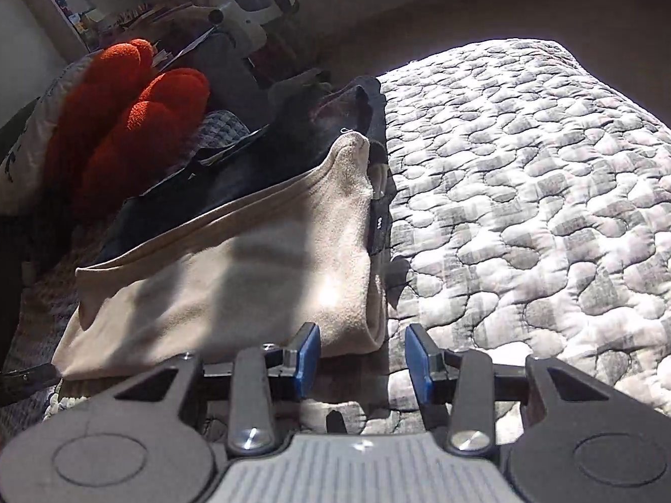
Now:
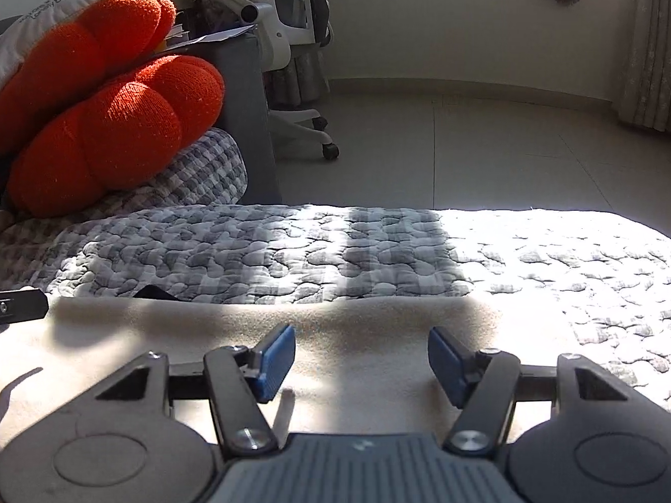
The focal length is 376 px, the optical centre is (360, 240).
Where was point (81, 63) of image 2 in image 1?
[98, 107]
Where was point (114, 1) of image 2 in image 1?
[102, 58]
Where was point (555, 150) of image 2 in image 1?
[538, 22]
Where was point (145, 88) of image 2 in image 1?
[147, 103]
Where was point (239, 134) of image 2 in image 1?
[237, 108]
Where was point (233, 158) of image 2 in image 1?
[235, 125]
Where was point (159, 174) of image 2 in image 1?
[181, 154]
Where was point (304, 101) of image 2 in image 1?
[307, 64]
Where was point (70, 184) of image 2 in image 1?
[120, 182]
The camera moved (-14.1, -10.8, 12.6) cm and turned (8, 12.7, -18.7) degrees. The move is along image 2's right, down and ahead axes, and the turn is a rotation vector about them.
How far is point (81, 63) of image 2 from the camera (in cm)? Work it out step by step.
Match in image 1: (98, 107)
Lens distortion: too large to triangulate
Depth by eye ≈ 32.9 cm
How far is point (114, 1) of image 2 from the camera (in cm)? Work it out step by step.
Match in image 1: (102, 58)
Lens distortion: too large to triangulate
Depth by eye ≈ 33.7 cm
